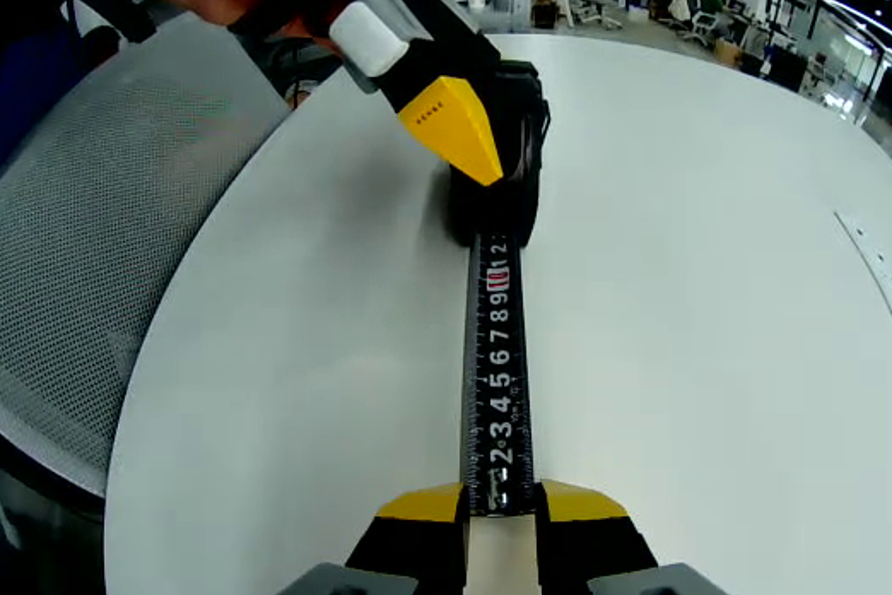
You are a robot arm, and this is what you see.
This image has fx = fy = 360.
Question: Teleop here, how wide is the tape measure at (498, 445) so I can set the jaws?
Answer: 2.3 cm.

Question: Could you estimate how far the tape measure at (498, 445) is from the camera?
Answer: 11.9 cm.

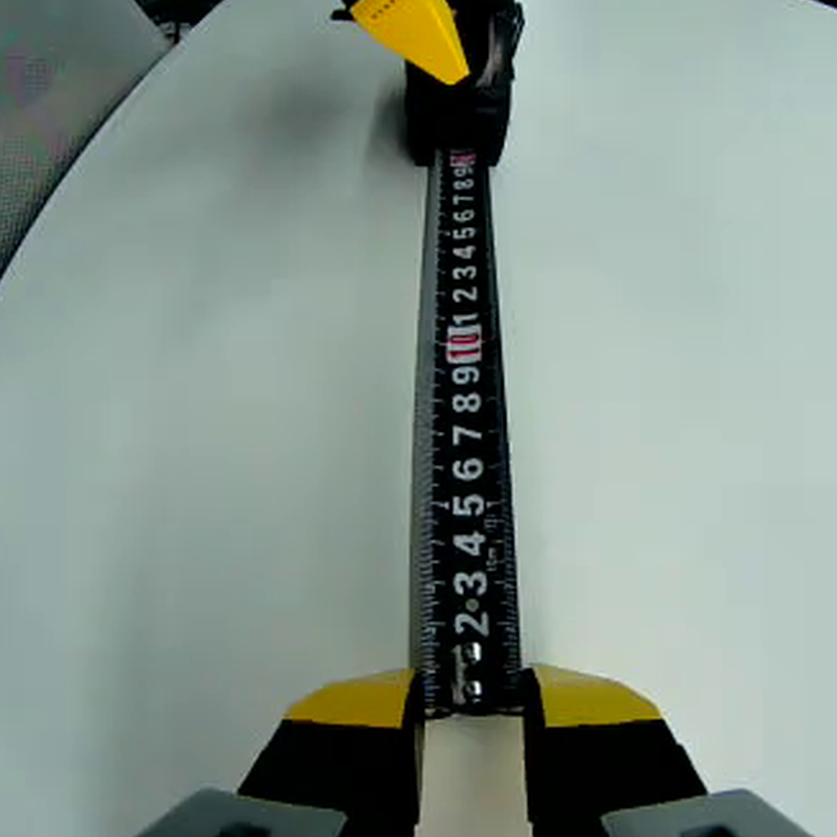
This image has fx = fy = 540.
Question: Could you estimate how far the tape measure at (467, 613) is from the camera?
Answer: 11.7 cm.

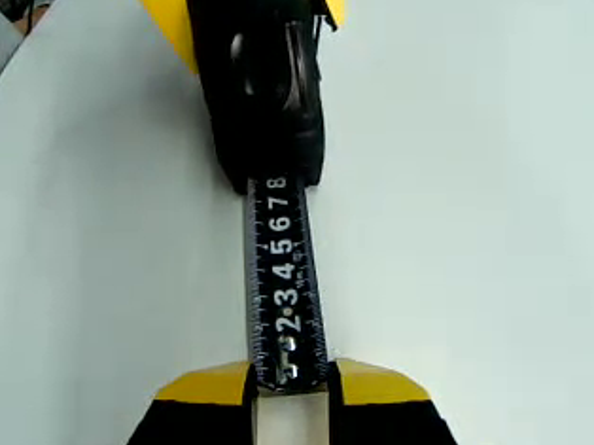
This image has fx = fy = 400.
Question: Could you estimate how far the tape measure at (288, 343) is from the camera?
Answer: 11.3 cm.

